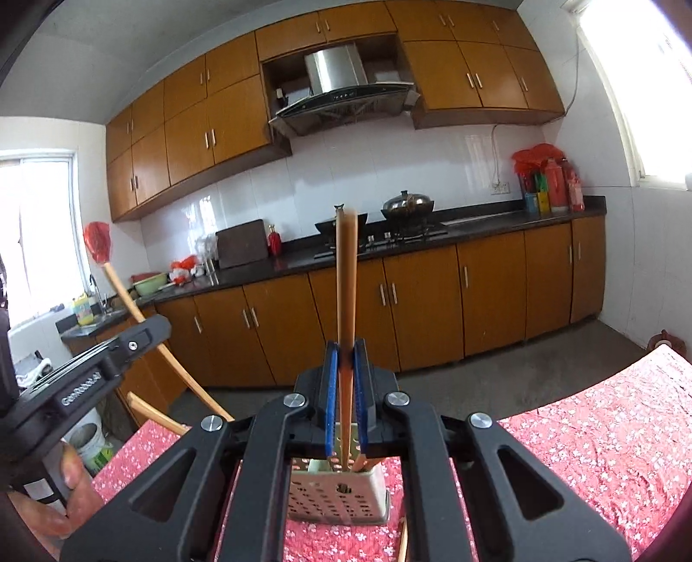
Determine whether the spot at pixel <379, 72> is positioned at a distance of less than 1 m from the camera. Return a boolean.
false

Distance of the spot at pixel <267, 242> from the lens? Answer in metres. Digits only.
1.84

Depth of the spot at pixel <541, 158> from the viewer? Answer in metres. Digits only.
1.31

